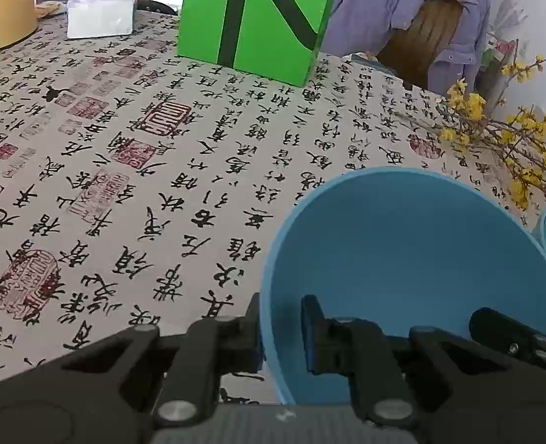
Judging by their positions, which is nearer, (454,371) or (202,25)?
(454,371)

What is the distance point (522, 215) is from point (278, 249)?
37.5cm

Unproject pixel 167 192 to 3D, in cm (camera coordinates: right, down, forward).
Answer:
(-8.6, -2.4, 29.1)

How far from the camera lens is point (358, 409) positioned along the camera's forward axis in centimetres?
6.1

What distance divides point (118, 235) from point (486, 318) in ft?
0.806

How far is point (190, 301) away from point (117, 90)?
0.274m

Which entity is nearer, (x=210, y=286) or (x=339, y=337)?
(x=339, y=337)

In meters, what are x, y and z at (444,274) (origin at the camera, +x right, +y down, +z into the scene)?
(0.097, 0.030, 0.192)

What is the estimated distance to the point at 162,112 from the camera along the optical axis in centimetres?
36.1

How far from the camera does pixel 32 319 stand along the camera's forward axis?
198 mm

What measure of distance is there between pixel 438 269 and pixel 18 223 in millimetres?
297

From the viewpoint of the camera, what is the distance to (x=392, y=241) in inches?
7.55

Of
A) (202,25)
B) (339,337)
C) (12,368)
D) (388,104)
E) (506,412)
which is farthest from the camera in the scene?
(388,104)

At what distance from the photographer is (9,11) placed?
0.383 metres

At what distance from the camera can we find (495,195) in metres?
0.380

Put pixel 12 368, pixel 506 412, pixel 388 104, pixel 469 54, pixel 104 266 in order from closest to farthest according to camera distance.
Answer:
pixel 506 412, pixel 12 368, pixel 104 266, pixel 388 104, pixel 469 54

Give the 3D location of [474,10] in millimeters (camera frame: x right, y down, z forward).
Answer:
(562, -593, 803)

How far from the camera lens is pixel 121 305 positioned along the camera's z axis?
0.724 feet

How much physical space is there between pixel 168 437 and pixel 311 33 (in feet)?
1.422

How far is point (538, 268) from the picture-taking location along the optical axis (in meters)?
0.155

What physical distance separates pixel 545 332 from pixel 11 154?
0.429 meters

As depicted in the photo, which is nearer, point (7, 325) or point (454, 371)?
point (454, 371)

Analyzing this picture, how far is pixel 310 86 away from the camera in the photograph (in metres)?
0.451
